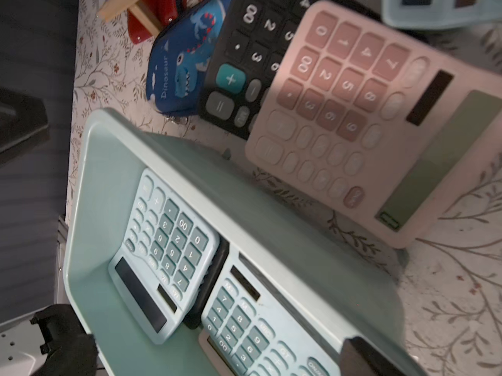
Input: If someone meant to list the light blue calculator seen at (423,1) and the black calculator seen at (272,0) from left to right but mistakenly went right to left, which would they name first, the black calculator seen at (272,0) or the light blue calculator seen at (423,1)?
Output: the light blue calculator
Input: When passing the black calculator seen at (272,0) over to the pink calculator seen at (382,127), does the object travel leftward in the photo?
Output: no
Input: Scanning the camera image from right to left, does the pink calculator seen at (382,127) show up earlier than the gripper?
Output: yes
